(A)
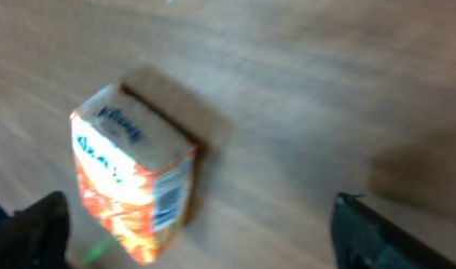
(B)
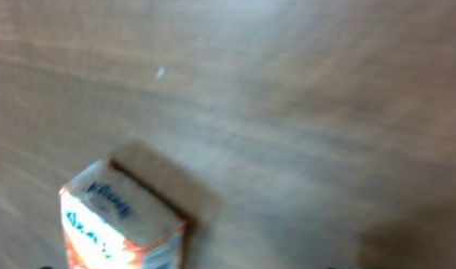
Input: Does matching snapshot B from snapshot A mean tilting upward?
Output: yes
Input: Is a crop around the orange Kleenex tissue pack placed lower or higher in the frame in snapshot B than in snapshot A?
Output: lower
